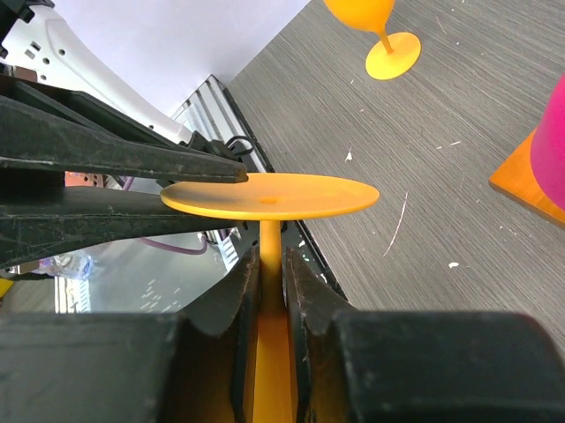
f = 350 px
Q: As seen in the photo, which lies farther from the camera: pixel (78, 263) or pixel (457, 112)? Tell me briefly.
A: Farther: pixel (78, 263)
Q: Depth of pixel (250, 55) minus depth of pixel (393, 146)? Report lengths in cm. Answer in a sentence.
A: Depth difference is 28.5 centimetres.
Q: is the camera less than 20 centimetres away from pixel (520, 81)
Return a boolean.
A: false
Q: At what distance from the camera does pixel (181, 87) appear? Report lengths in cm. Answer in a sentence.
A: The depth is 71.1 centimetres.
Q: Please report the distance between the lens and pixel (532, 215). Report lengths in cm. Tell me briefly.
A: Around 32.5 centimetres.
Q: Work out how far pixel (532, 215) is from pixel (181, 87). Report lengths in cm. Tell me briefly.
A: ~64.2 centimetres
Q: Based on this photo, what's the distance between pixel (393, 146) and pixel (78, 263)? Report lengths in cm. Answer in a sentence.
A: It's about 66.0 centimetres.
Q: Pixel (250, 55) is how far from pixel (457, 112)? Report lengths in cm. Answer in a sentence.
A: I get 46.6 centimetres.
